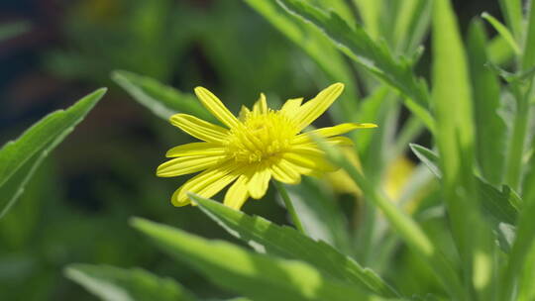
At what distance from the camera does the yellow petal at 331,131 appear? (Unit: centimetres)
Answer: 22.4 centimetres
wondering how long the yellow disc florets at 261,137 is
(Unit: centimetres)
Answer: 1.6 centimetres
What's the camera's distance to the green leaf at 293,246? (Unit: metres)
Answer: 0.214 metres
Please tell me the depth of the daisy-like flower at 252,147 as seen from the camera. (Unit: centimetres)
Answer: 24.2 centimetres
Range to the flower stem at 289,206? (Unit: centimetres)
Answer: 22.7 centimetres
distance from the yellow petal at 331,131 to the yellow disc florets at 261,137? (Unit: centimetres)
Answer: 2.3 centimetres
